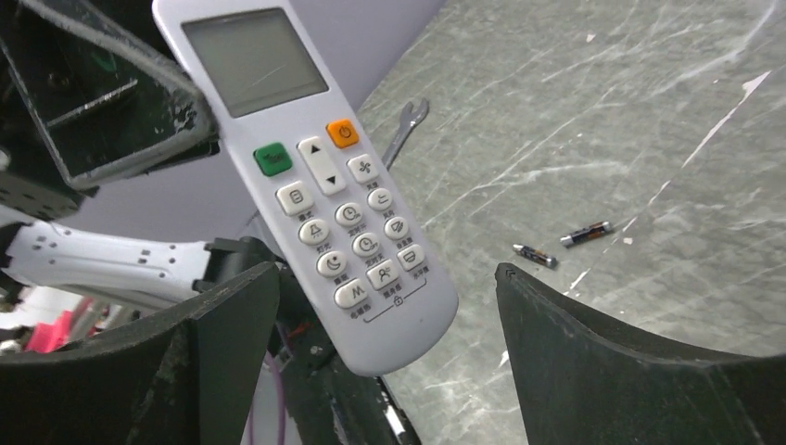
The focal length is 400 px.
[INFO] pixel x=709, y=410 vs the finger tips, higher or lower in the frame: lower
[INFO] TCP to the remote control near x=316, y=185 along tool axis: 9 mm
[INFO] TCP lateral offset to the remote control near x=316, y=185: 21 mm left
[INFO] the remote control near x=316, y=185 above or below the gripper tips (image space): above
